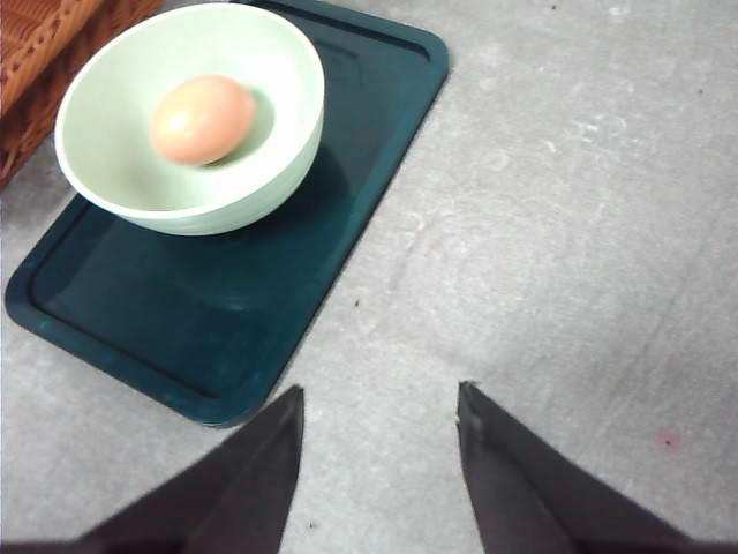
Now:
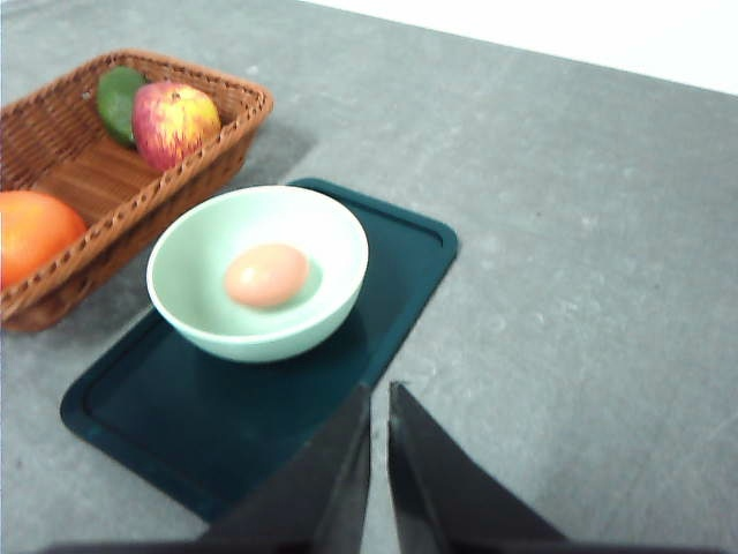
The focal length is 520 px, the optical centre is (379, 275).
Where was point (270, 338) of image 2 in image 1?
[207, 209]
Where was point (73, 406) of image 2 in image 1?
[18, 299]
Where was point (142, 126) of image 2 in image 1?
out of view
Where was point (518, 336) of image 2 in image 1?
[522, 172]
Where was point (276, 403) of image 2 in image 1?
[241, 277]
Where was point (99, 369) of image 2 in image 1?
[41, 255]
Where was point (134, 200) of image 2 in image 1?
[29, 43]
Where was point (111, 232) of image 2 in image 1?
[8, 90]
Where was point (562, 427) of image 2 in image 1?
[571, 278]
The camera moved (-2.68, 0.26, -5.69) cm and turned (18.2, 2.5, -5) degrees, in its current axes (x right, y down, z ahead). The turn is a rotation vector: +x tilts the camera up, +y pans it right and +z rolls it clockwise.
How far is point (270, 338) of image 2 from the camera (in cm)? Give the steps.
Same point in image 1: (207, 209)
Lens distortion: small
Corrected for the turn = (207, 209) rotated by (-18.2, -2.5, 5) degrees = (179, 360)
Shift in x = 179 - 270 = -91 px
Pixels from centre = 179 - 379 = -200 px
Depth = (focal length * move right - pixels from centre * move ahead) / shift = (520 * (-2.68) - (-200) * (-5.69)) / (-91) = (-1393.6 - 1138) / (-91) = -2531.6 / (-91) = 27.8 cm
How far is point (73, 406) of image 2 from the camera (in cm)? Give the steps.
Same point in image 1: (18, 299)
Lens distortion: small
Corrected for the turn = (18, 299) rotated by (-18.2, -2.5, 5) degrees = (-48, 440)
Shift in x = -48 - 73 = -121 px
Pixels from centre = -48 - 379 = -427 px
Depth = (focal length * move right - pixels from centre * move ahead) / shift = (520 * (-2.68) - (-427) * (-5.69)) / (-121) = (-1393.6 - 2429.63) / (-121) = -3823.23 / (-121) = 31.6 cm
